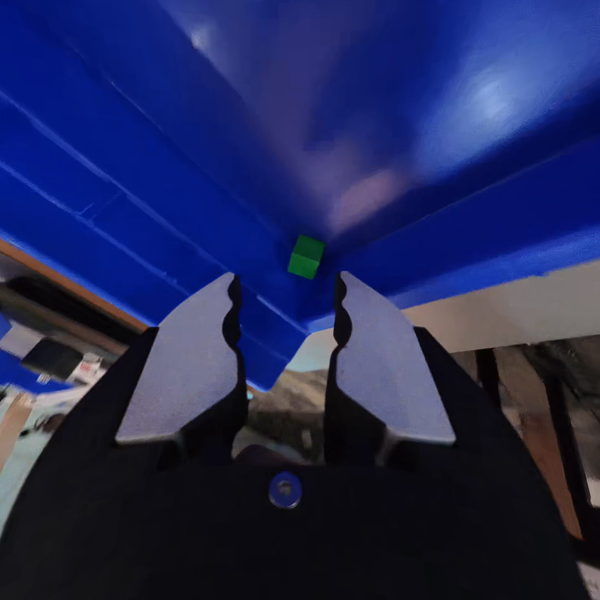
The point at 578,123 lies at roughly 11.4 cm from the camera.
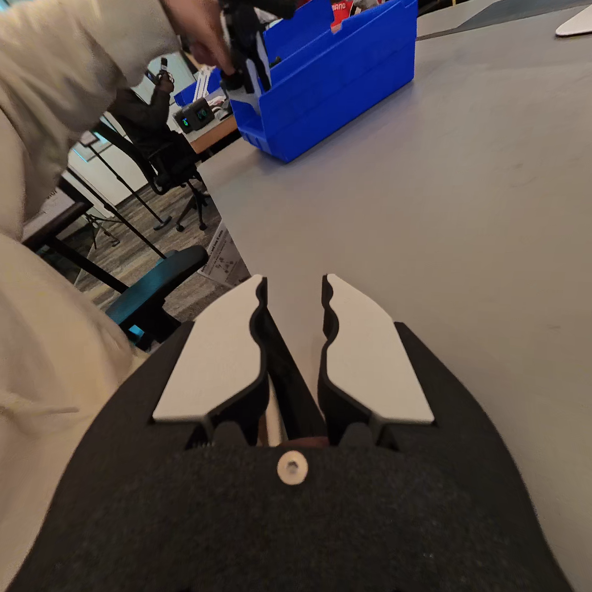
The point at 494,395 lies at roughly 12.6 cm from the camera.
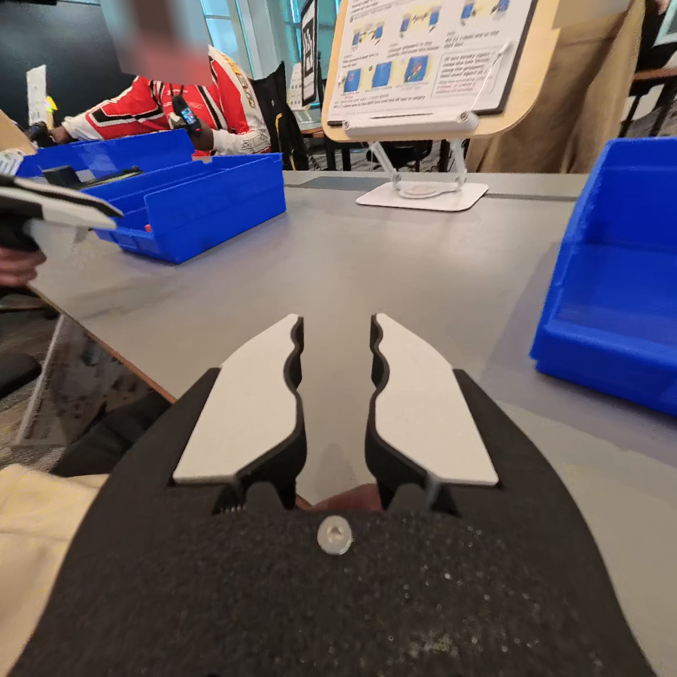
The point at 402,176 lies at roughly 71.7 cm from the camera.
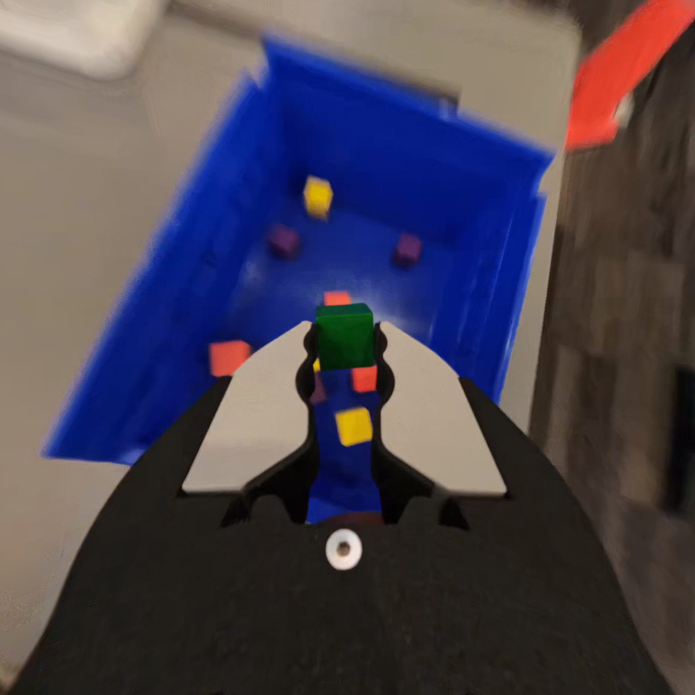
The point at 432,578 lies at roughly 4.6 cm from the camera.
